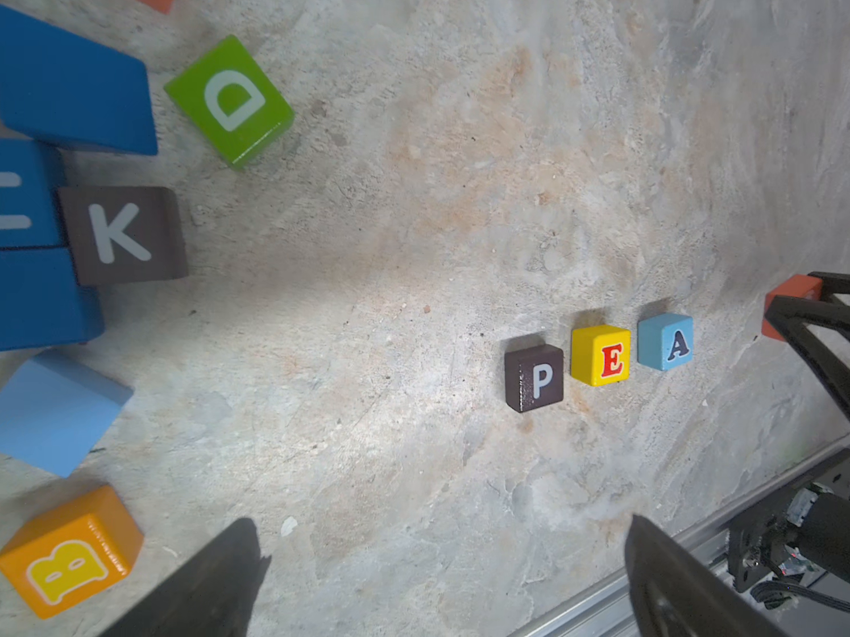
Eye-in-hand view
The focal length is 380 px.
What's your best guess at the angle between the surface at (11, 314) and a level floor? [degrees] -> 1 deg
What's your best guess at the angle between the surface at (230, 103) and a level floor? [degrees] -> 2 deg
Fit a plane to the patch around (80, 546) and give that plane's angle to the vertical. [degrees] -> 89 deg
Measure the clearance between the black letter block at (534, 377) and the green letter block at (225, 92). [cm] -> 14.3 cm
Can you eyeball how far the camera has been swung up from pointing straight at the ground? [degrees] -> 24 deg
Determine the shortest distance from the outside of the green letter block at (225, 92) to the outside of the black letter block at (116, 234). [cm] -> 2.0 cm
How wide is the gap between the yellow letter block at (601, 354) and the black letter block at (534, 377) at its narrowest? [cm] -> 1.8 cm
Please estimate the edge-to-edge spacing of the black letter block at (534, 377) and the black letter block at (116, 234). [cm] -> 15.0 cm
